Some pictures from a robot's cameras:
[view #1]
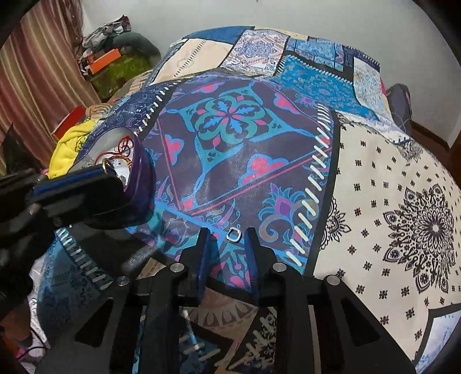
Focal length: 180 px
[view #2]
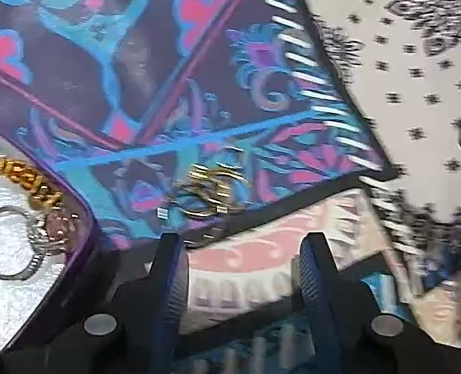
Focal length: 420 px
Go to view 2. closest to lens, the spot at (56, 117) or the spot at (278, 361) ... The spot at (278, 361)
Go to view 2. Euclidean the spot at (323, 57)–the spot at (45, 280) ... 16.1 centimetres
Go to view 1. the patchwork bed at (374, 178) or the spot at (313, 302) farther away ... The patchwork bed at (374, 178)
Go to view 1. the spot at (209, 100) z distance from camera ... 17.9 centimetres
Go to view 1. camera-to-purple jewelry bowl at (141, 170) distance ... 13.3 centimetres
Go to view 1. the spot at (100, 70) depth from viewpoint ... 96.6 centimetres
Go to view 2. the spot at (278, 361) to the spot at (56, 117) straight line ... 11.7 centimetres
